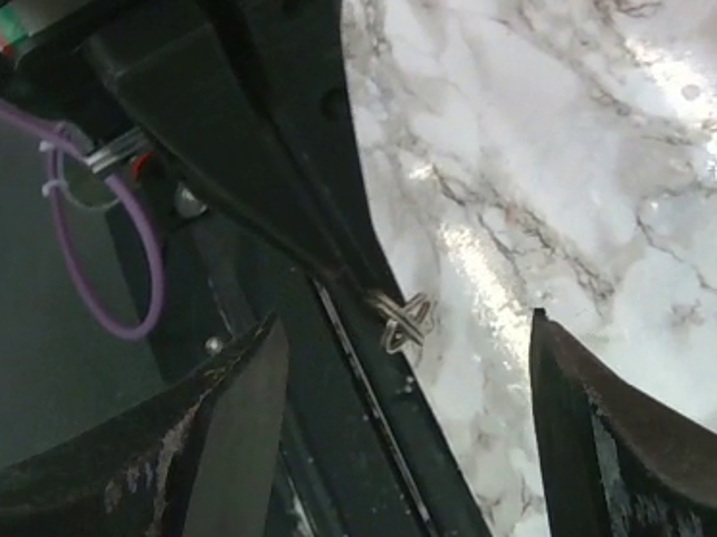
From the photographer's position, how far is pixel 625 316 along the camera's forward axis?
367 mm

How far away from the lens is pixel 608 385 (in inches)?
4.05

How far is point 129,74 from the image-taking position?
136 millimetres

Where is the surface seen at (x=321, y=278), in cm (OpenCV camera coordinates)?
(-0.9, 0.2, 20.4)

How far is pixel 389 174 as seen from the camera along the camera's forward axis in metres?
0.446

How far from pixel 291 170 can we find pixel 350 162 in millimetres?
16

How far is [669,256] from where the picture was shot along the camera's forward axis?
0.359 m

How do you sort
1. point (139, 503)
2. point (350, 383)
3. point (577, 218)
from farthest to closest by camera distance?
point (350, 383) → point (577, 218) → point (139, 503)

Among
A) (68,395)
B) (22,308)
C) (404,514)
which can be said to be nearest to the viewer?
(404,514)

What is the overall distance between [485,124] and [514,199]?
0.048 m

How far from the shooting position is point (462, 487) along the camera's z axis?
0.401m

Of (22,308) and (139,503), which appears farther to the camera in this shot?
(22,308)

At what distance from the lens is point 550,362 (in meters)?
0.123

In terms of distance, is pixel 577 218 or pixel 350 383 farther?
pixel 350 383

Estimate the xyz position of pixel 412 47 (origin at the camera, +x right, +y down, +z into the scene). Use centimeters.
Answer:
(3.3, -13.3, 44.9)

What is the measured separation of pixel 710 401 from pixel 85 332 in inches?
16.26

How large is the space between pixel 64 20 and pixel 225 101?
3.3cm

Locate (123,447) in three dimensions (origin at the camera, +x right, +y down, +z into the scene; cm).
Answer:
(-2.6, 2.0, 8.8)

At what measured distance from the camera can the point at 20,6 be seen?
0.435 ft

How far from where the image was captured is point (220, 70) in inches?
5.82

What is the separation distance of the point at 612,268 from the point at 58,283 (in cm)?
40.0

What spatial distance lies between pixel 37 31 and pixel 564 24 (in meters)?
0.330

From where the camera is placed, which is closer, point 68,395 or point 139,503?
point 139,503
